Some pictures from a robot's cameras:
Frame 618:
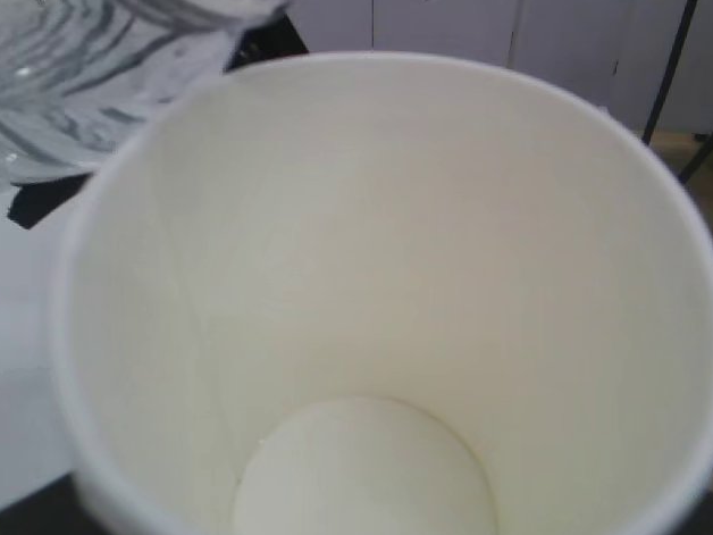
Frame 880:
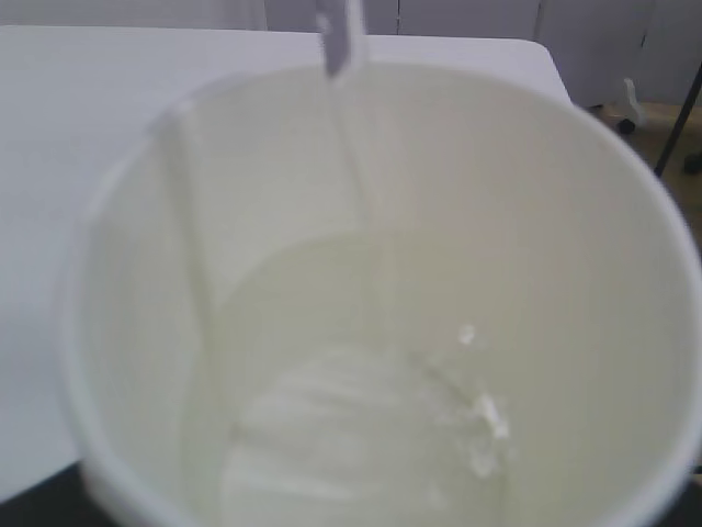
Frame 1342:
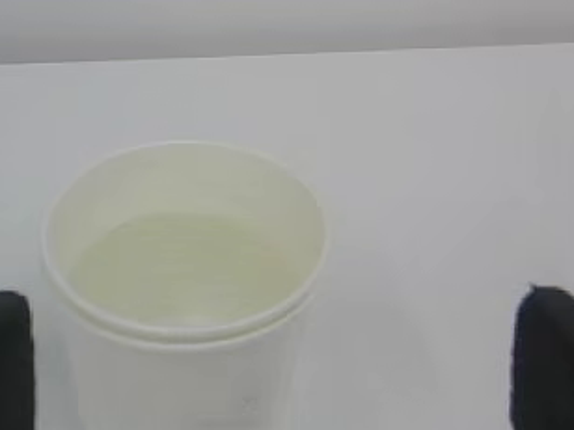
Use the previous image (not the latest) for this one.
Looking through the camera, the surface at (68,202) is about 0.35 metres away.
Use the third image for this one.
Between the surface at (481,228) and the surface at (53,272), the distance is 0.21 metres.
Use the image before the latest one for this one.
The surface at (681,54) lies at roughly 1.72 metres from the camera.
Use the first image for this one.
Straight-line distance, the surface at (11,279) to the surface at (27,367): 0.08 metres.
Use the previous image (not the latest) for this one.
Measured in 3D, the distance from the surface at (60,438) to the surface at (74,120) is 0.29 metres.
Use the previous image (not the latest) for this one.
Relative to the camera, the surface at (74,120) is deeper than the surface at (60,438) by 0.21 metres.
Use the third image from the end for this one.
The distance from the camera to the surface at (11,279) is 0.34 metres.
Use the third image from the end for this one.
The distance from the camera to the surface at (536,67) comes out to 1.77 metres.
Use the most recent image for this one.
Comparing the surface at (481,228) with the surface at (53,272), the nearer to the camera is the surface at (53,272).
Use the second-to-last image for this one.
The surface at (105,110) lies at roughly 0.44 metres from the camera.
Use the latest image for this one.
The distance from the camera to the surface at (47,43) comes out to 0.48 metres.
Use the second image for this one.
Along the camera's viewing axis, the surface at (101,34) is 0.57 metres out.
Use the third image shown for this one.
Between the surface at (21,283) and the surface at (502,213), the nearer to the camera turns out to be the surface at (21,283).
